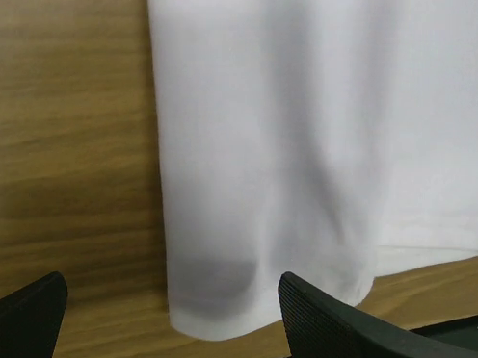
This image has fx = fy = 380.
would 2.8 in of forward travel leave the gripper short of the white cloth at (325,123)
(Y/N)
N.

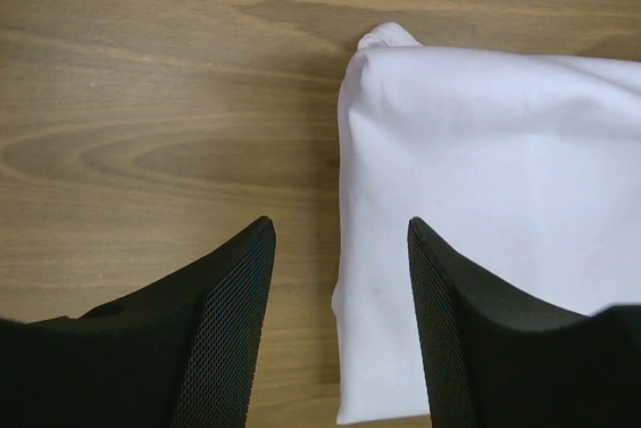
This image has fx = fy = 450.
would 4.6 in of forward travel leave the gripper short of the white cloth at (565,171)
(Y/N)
N.

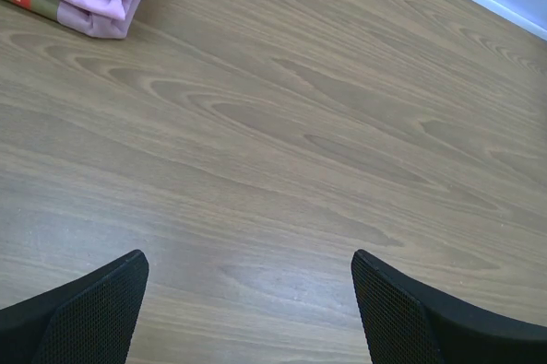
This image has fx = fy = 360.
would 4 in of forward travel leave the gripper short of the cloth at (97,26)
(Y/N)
Y.

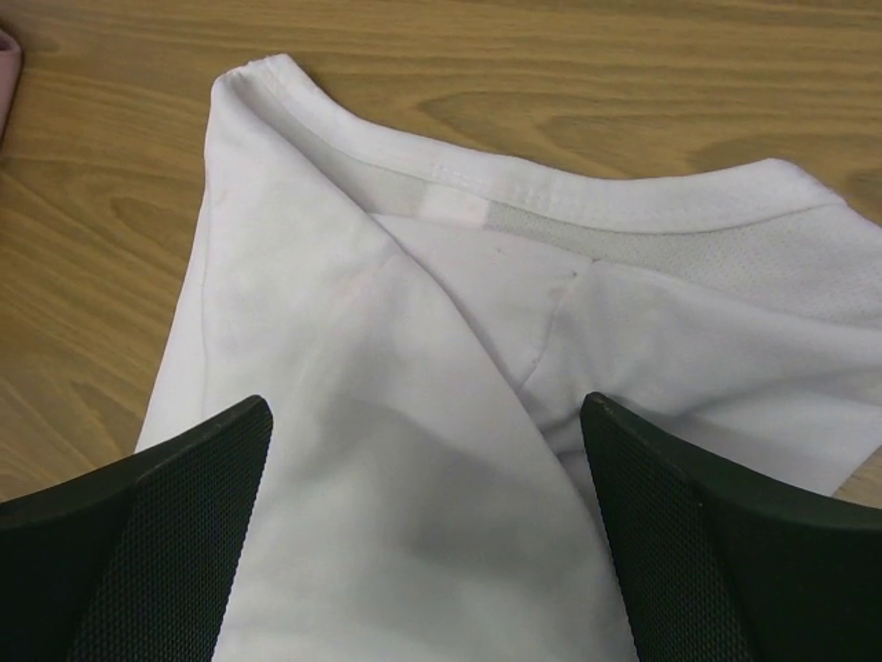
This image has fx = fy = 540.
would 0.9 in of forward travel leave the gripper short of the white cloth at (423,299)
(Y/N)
Y.

